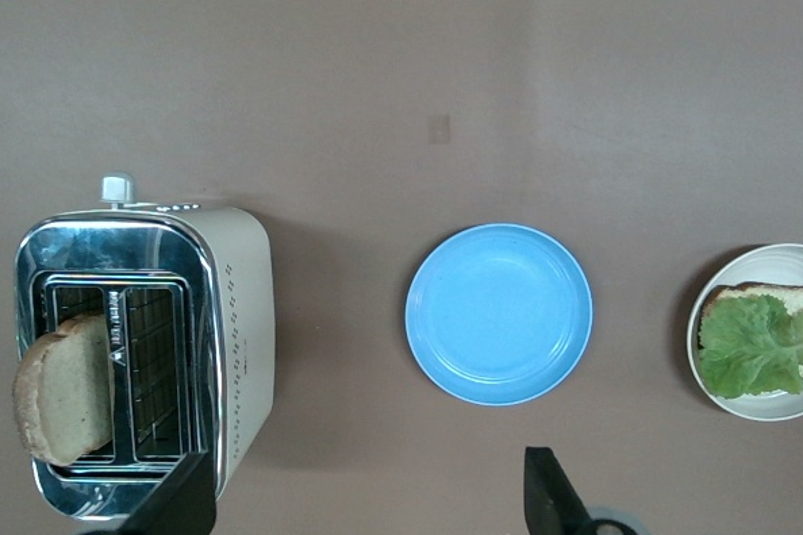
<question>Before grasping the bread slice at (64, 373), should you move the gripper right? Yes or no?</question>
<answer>No</answer>
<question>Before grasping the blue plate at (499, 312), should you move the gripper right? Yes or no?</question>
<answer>Yes</answer>
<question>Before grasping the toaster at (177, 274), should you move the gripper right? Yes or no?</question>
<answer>No</answer>
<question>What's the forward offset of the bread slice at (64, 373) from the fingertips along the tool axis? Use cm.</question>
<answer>20.7 cm more.</answer>
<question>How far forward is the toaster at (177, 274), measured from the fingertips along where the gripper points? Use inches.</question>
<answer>8.8 in ahead.</answer>
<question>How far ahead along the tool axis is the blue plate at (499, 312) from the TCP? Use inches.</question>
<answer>16.0 in or so.</answer>
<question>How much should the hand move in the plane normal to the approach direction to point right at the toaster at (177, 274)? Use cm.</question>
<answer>It's 15.7 cm left and 3.5 cm up in the gripper's frame.</answer>
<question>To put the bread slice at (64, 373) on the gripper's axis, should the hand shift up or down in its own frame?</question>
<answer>The gripper should go down.</answer>
